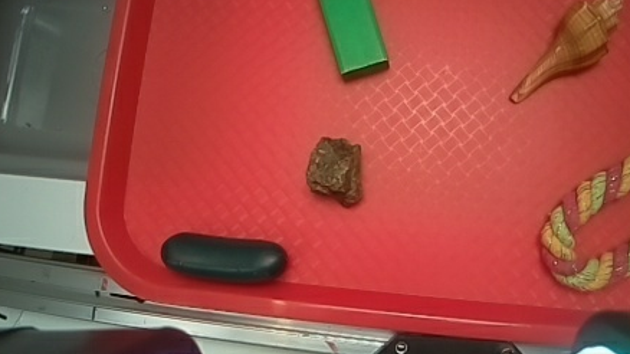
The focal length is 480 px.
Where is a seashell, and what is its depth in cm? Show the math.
Location: (571, 49)
Edges: (553, 39), (592, 65)
Span in the image = sqrt((592 - 553)^2 + (65 - 39)^2) = 47 px
Physical span: about 2.8 cm
Distance = focal length * physical span / span in the image = 480 * 2.8 / 47 = 28.6 cm
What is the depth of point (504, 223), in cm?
27.8
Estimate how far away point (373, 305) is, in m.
0.267
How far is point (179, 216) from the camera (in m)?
0.284
